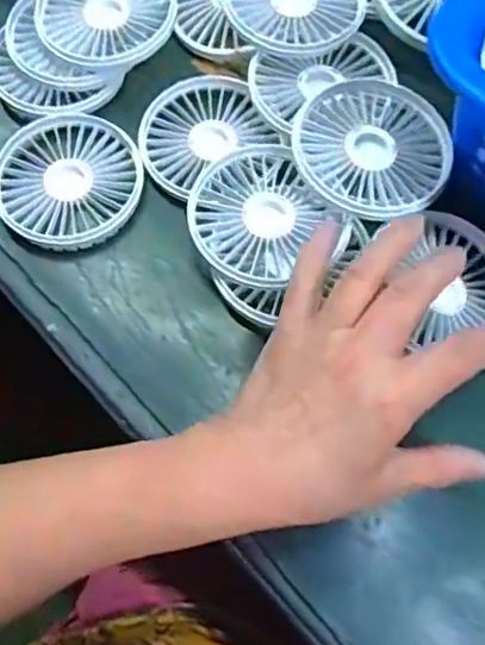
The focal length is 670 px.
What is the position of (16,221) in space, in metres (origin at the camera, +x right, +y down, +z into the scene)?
(-0.132, -0.059, 0.375)

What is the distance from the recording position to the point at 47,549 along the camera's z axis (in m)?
0.300

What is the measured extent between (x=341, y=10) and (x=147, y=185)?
0.165 m

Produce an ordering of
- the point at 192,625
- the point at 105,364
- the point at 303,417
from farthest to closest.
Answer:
the point at 192,625
the point at 105,364
the point at 303,417

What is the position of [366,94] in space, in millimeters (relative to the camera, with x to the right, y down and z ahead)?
(73, -134, 387)

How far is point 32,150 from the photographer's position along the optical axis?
0.398 m

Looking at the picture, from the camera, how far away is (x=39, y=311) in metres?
0.369

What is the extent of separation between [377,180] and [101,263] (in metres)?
0.164

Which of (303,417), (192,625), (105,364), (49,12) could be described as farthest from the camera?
(192,625)

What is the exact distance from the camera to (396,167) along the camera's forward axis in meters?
0.378

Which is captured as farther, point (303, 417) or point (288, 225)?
point (288, 225)

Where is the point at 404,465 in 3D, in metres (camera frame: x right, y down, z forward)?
(0.071, 0.063, 0.310)

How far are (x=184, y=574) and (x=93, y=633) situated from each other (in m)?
0.160

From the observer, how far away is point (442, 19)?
1.023ft

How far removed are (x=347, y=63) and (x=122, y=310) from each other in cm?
21.1

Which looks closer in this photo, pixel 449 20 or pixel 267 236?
pixel 449 20

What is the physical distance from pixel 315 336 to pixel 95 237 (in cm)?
14.9

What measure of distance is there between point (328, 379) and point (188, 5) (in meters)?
0.278

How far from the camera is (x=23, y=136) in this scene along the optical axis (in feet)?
1.292

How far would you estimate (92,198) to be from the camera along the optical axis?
388 mm

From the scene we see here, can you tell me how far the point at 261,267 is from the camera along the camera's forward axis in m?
0.362

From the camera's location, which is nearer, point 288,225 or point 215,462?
point 215,462

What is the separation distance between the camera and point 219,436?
11.74 inches
